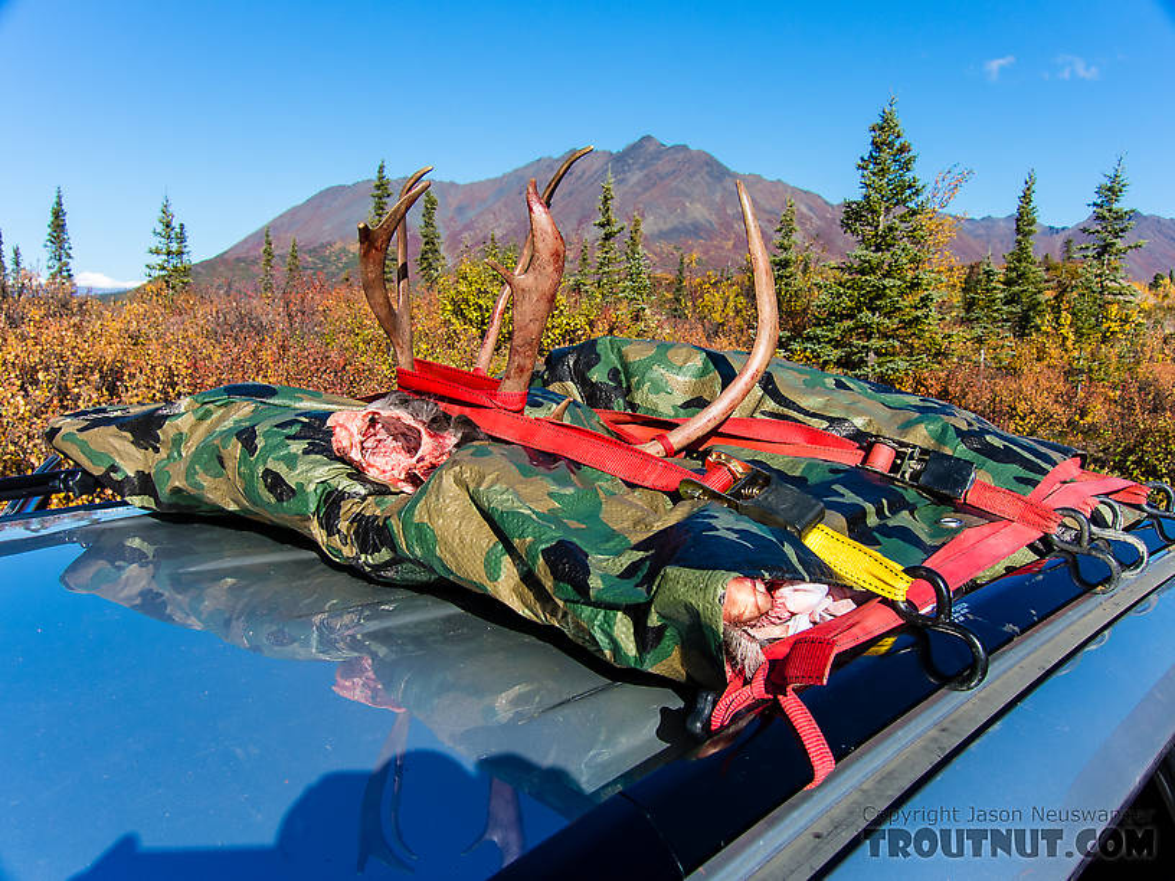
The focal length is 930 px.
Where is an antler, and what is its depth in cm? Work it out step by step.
Position in the image: (756, 351)
Opposite edges: (684, 446), (745, 187)
Apparent span = √((745 - 684)² + (446 - 187)²) = 266 px
Physical span ≈ 34.5 cm
Depth = focal length · physical span / apparent span = 930 · 34.5 / 266 = 120.6 cm
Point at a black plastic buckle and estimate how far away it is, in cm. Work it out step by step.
Position in the image: (762, 500)
Opposite edges: (681, 481), (822, 516)
Apparent span = √((822 - 681)² + (516 - 481)²) = 145 px
Physical span ≈ 12.2 cm
Depth = focal length · physical span / apparent span = 930 · 12.2 / 145 = 78.2 cm
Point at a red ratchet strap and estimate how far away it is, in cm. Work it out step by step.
Position in the image: (830, 454)
Opposite edges: (596, 410), (1059, 514)
Apparent span = √((1059 - 596)² + (514 - 410)²) = 475 px
Physical span ≈ 57.3 cm
Depth = focal length · physical span / apparent span = 930 · 57.3 / 475 = 112.2 cm
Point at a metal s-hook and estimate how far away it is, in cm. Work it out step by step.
Position in the image: (945, 626)
Opposite edges: (909, 566), (979, 681)
Apparent span = √((979 - 909)² + (681 - 566)²) = 135 px
Physical span ≈ 9.4 cm
Depth = focal length · physical span / apparent span = 930 · 9.4 / 135 = 64.8 cm
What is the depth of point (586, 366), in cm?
134.4
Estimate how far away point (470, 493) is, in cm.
78.0
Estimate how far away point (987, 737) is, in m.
0.610
